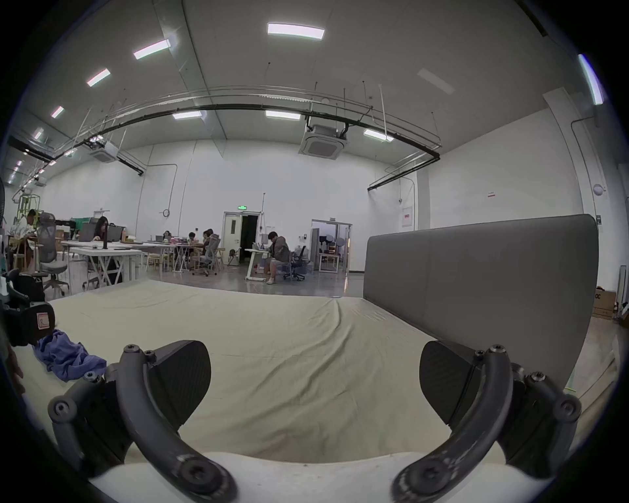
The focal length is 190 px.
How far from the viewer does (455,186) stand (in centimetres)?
546.2

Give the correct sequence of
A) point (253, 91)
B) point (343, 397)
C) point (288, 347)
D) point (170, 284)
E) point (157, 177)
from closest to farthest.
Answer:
point (343, 397) → point (288, 347) → point (170, 284) → point (253, 91) → point (157, 177)

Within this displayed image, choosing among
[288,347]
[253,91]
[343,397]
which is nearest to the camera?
[343,397]

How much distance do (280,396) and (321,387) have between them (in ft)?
0.37

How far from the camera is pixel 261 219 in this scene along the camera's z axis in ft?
22.56

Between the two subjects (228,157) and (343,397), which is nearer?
(343,397)

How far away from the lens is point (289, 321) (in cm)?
87.3

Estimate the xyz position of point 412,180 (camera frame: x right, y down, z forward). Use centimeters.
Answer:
(430.2, -314.4, 709.7)

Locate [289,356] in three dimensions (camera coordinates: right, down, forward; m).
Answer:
(-0.082, 0.349, 0.555)

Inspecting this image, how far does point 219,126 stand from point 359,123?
517.7 cm

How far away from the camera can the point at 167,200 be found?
5927 mm

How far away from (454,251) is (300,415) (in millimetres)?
764

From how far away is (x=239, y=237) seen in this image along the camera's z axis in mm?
6765

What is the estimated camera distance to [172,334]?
523 mm

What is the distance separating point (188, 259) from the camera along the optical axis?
4.58m

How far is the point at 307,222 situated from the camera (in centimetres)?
725.3

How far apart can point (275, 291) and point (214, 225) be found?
4647 millimetres

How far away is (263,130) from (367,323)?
746.7cm

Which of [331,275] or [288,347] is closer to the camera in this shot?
[288,347]

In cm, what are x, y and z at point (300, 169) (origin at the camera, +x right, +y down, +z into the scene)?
(-55.2, -333.5, 711.0)

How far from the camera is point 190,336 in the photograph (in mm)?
559

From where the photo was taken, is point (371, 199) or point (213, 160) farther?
point (371, 199)

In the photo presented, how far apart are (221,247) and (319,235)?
12.808 ft
